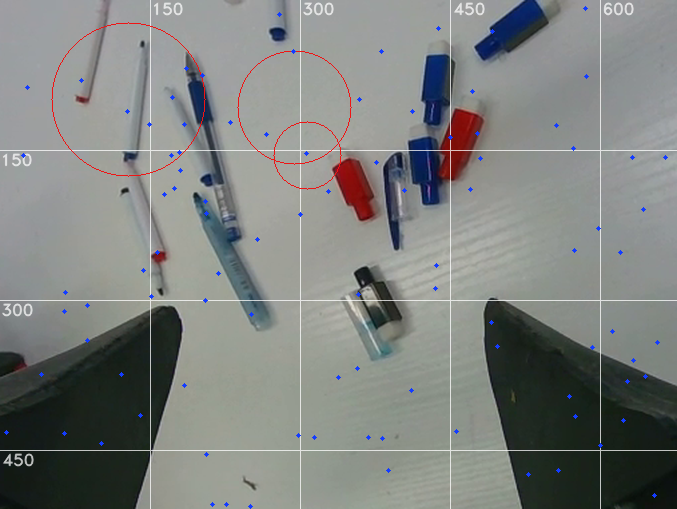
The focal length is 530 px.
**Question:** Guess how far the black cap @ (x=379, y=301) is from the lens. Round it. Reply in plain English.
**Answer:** The camera is 0.28 m from the black cap @ (x=379, y=301).

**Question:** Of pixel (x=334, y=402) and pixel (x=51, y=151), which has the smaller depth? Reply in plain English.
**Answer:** Pixel (x=334, y=402) sits closer.

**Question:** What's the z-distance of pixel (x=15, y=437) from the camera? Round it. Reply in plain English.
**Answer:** About 0.08 m.

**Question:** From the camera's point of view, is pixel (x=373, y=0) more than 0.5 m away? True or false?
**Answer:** false

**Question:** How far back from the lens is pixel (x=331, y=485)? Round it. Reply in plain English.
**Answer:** It's roughly 0.31 m from the lens.

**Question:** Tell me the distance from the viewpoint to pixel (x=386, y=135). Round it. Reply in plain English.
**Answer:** It's about 0.29 m away.

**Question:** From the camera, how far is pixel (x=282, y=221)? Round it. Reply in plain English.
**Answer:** Estimated at 0.32 m.

